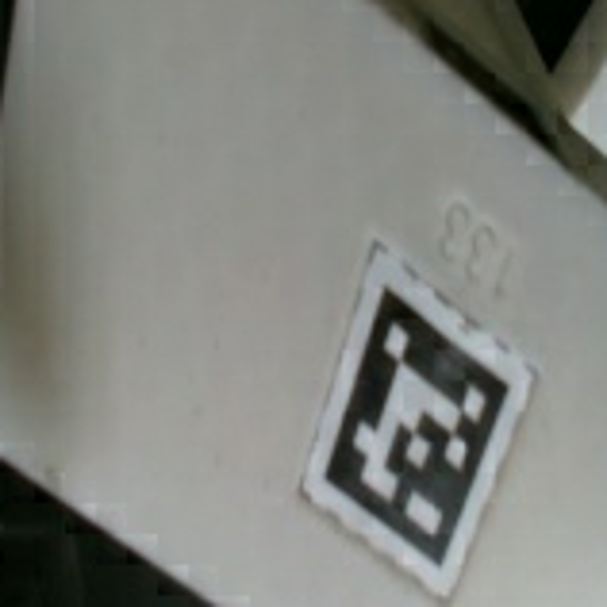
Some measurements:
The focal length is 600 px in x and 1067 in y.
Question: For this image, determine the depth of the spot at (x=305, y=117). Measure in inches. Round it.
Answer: 3 inches.

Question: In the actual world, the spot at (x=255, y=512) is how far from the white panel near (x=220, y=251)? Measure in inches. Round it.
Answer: 1 inch.

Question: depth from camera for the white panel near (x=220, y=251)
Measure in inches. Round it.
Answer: 3 inches.

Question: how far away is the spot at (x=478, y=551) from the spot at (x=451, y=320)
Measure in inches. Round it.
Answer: 1 inch.

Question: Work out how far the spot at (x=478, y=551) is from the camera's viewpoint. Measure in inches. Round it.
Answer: 4 inches.

